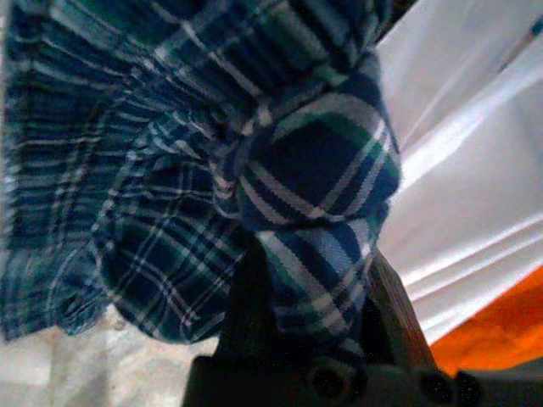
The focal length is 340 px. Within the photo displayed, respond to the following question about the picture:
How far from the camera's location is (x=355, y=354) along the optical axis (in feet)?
0.20

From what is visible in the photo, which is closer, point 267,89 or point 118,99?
point 267,89

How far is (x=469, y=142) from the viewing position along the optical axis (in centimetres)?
32.6

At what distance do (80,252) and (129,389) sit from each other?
68.8 cm

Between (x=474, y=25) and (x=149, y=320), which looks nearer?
(x=149, y=320)

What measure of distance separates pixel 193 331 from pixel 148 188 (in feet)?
0.15

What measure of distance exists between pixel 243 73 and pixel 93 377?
78.7cm

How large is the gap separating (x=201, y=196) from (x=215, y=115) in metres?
0.04

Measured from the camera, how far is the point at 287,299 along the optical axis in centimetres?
5.8

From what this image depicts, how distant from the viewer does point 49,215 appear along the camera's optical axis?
0.11 metres

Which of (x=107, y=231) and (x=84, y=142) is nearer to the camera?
(x=84, y=142)

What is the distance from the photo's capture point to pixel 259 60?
5.9 centimetres

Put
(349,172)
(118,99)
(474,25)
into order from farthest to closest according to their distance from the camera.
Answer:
(474,25) > (118,99) > (349,172)

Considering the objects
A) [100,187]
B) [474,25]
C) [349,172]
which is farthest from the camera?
[474,25]

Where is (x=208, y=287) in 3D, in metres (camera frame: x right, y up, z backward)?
(-0.020, -0.028, -0.106)

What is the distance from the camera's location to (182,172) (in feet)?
0.35

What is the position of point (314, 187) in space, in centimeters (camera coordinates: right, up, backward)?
(0.7, 0.2, -5.5)

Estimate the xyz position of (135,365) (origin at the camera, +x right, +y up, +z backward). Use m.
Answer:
(-0.278, -0.338, -0.691)

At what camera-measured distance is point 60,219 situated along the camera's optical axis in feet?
0.36

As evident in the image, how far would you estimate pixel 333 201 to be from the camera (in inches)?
2.19

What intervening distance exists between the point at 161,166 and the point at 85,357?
0.74 m

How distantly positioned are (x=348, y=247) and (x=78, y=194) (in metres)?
0.09

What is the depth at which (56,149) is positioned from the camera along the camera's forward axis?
90mm
